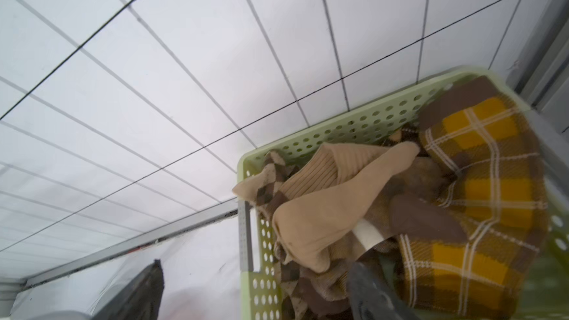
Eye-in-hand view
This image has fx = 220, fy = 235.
[request] From the tips of the fingers, how far is it to the tan sock? Report lengths in mm. No need to be exact.
[reply] about 141mm
[request] How far away does the green basket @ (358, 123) sit from the point where this was shot? Report lengths in mm. No need to be exact.
[reply] about 281mm
[request] Left of the end effector or right of it, where's the green basket?
[reply] right
